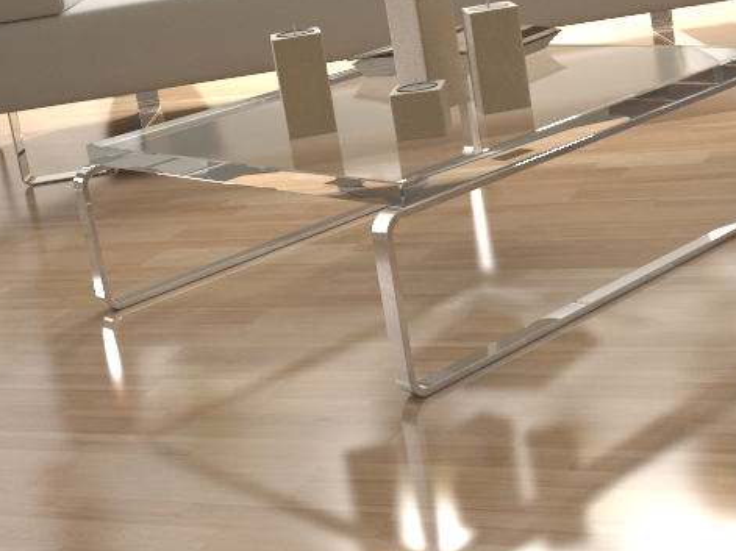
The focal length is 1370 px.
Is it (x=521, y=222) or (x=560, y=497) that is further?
(x=521, y=222)

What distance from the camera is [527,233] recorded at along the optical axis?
2112mm

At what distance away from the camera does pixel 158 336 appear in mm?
1937

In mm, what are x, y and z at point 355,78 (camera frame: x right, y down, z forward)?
(-21, -322, 2223)

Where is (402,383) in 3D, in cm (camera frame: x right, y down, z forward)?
(4, 12, 157)

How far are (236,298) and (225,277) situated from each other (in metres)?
0.12

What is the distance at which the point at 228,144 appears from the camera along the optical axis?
1.87m

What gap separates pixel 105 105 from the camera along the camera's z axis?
3.99m

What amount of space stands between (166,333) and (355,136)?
40cm

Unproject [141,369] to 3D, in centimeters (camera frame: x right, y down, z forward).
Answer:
(-29, 12, 182)

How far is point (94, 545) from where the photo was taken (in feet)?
4.51

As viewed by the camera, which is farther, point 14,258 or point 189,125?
point 14,258

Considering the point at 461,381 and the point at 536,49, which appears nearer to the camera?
the point at 461,381

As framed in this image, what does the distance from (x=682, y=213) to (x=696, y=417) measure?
0.73 m

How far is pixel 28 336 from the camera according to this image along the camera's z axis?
2034 millimetres

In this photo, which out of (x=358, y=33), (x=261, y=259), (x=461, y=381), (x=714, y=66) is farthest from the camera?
(x=358, y=33)

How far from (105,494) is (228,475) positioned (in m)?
0.13

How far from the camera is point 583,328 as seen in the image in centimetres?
169

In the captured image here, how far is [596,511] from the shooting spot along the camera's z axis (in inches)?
49.7

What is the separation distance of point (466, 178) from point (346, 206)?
2.90 ft

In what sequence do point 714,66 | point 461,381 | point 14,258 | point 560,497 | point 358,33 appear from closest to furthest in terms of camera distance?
point 560,497, point 461,381, point 714,66, point 14,258, point 358,33

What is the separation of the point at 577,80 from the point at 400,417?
2.06 ft

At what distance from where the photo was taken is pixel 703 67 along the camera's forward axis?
6.08 ft
